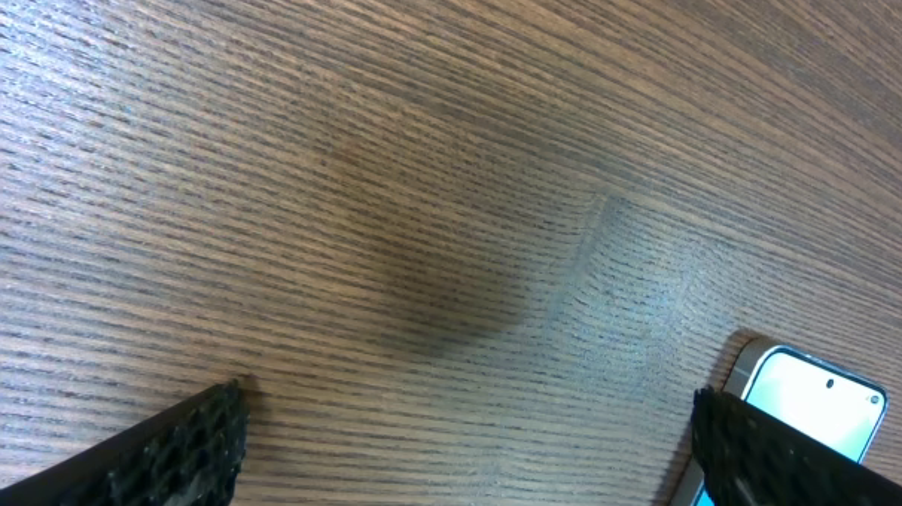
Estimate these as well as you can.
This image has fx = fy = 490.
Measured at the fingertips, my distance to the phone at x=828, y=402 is 13.6 centimetres.
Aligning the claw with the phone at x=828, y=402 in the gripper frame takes 11.8 centimetres right and 4.6 centimetres down.
